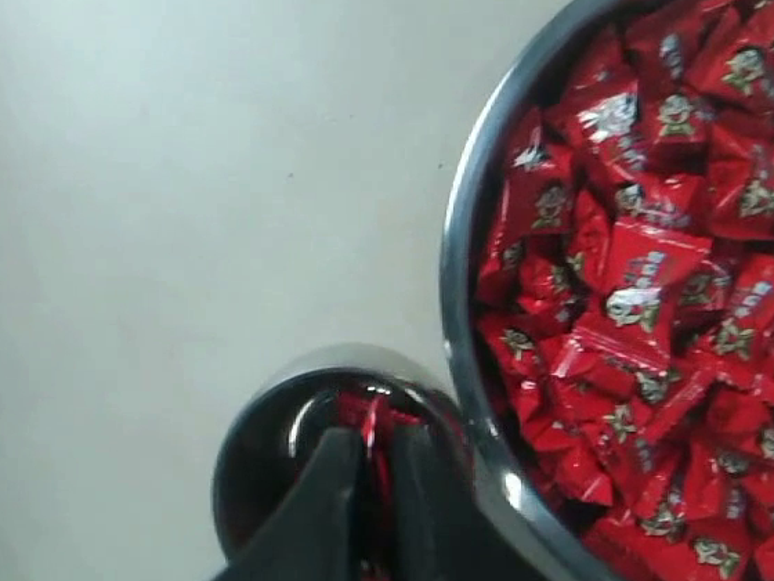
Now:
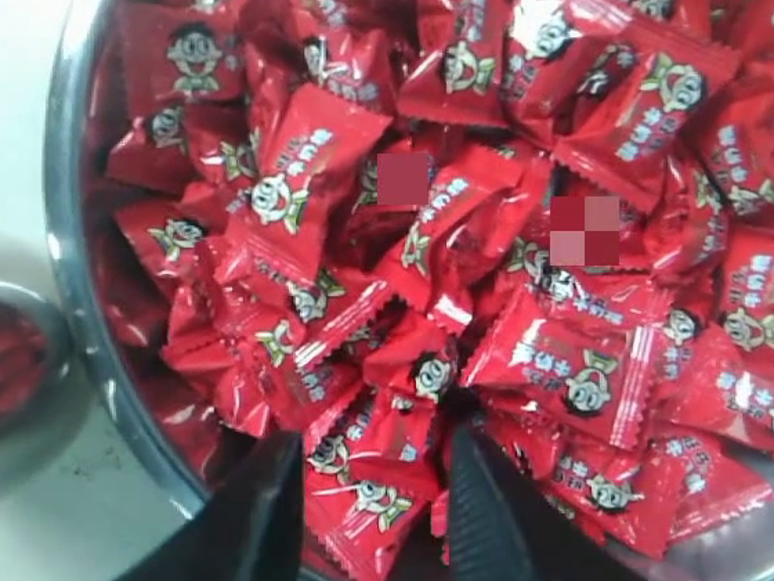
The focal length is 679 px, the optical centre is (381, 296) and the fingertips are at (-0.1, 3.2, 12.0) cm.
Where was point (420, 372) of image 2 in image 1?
[764, 438]
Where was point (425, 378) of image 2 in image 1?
[768, 443]
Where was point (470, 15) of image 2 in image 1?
[759, 161]
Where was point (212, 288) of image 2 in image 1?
[551, 382]
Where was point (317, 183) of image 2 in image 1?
[664, 292]
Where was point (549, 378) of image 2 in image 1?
out of view
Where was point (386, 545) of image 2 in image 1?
out of view
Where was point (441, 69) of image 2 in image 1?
[739, 201]
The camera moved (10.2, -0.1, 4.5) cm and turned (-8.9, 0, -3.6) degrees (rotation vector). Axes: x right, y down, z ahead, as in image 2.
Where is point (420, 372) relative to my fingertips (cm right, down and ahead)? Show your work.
Same point in image 1: (764, 438)
Lens distortion: small
Without the rotation = (764, 438) rotated by (8.9, 0, 3.6) degrees = (749, 354)
Disparity in x = 749 - 420 = 329 px
Pixels from centre = 749 - 381 = 368 px
Depth = (focal length × move right - pixels from centre × move ahead) / disparity = (679 × 10.2 - 368 × 4.5) / 329 = (6925.8 - 1656) / 329 = 5269.8 / 329 = 16.0 cm
Right of the camera = (x - centre x) × depth / focal length = (420 - 381) × 16.0 / 679 = 0.9 cm
Down from the camera = (y - centre y) × depth / focal length = (372 - 296) × 16.0 / 679 = 1.8 cm
Offset = (right, down, depth) - fingertips = (0.9, 1.8, 16.0) - (-0.1, 3.2, 12.0) = (1.0, -1.4, 4.0) cm
Between the fingers? no
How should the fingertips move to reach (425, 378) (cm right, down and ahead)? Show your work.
Same point in image 1: (768, 443)
Lens distortion: small
Without the rotation = (768, 443) rotated by (8.9, 0, 3.6) degrees = (752, 359)
Disparity in x = 752 - 425 = 327 px
Pixels from centre = 752 - 381 = 371 px
Depth = (focal length × move right - pixels from centre × move ahead) / disparity = (679 × 10.2 - 371 × 4.5) / 327 = (6925.8 - 1669.5) / 327 = 5256.3 / 327 = 16.1 cm
Right of the camera = (x - centre x) × depth / focal length = (425 - 381) × 16.1 / 679 = 1.0 cm
Down from the camera = (y - centre y) × depth / focal length = (378 - 296) × 16.1 / 679 = 1.9 cm
Offset = (right, down, depth) - fingertips = (1.0, 1.9, 16.1) - (-0.1, 3.2, 12.0) = (1.1, -1.3, 4.1) cm
Between the fingers? no
